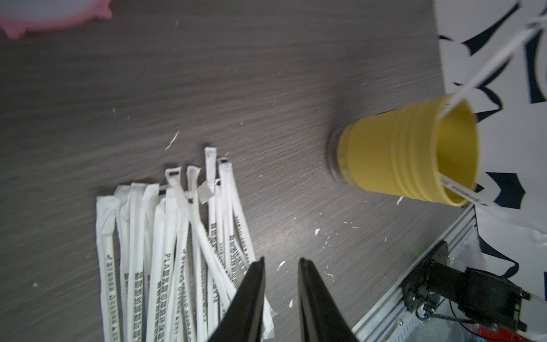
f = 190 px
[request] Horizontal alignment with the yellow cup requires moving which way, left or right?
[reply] right
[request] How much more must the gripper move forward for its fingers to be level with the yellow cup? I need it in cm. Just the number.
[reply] 14.5
